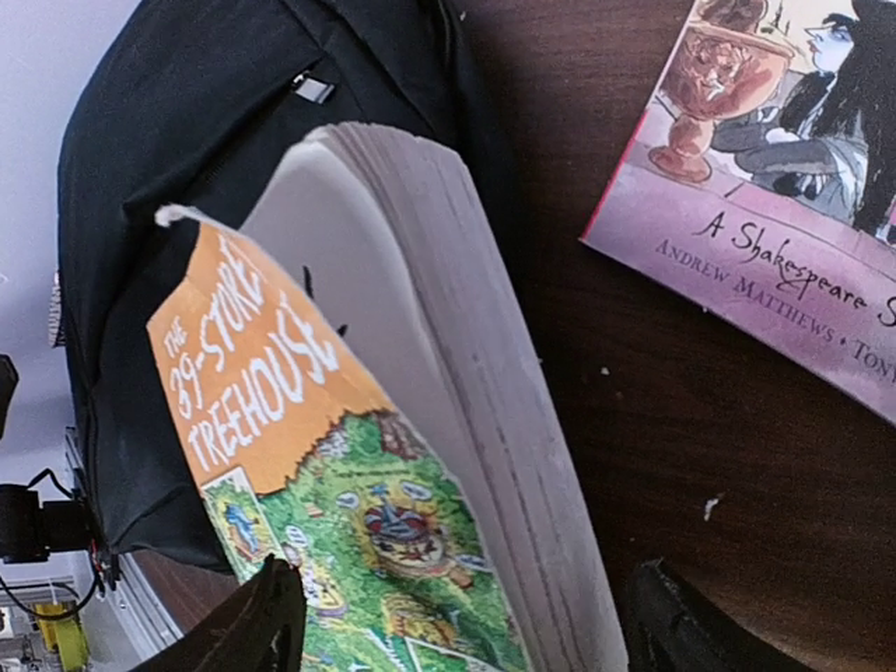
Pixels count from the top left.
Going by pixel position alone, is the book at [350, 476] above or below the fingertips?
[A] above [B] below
A
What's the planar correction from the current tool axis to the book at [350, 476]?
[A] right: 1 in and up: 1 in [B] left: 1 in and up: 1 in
B
